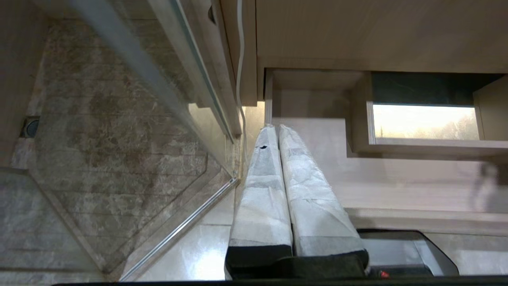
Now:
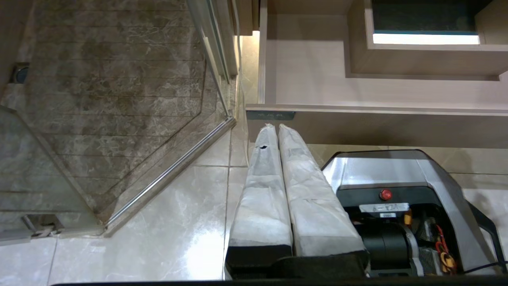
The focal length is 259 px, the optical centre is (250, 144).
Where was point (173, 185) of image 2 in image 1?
[180, 244]
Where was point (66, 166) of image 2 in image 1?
[76, 225]
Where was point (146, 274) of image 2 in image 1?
out of view
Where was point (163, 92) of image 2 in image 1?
[169, 149]
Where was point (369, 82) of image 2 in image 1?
[370, 161]
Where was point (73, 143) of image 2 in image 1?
[83, 201]
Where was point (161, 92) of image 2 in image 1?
[167, 150]
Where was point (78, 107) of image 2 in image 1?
[87, 164]
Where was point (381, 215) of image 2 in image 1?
out of view
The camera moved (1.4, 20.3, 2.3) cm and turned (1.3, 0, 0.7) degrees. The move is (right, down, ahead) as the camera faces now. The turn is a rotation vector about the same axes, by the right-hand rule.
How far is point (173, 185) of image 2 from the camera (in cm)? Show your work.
In image 1: (180, 244)
Lens distortion: small
Corrected for the turn = (180, 244) rotated by (-1.3, 0, -0.7) degrees = (181, 252)
Disparity in y = 252 - 185 = 67 px
Pixels from centre = 252 - 144 = 108 px
Depth = (focal length * move down - pixels from centre * move ahead) / disparity = (259 * 20.3 - 108 * 2.3) / 67 = (5257.7 - 248.4) / 67 = 5009.3 / 67 = 74.8 cm
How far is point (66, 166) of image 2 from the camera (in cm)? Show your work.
In image 1: (76, 225)
Lens distortion: small
Corrected for the turn = (76, 225) rotated by (-1.3, 0, -0.7) degrees = (76, 234)
Disparity in y = 234 - 166 = 68 px
Pixels from centre = 234 - 144 = 90 px
Depth = (focal length * move down - pixels from centre * move ahead) / disparity = (259 * 20.3 - 90 * 2.3) / 68 = (5257.7 - 207) / 68 = 5050.7 / 68 = 74.3 cm
